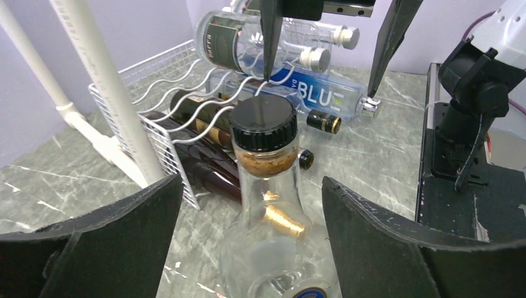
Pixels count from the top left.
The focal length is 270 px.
The sideways direction that takes the gripper away from the brown bottle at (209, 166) is right.
the brown bottle is the destination; in depth from the camera, the black cap at (263, 121) goes farther
Toward the black cap at (263, 121), the brown bottle must move in the image in this vertical direction: up.
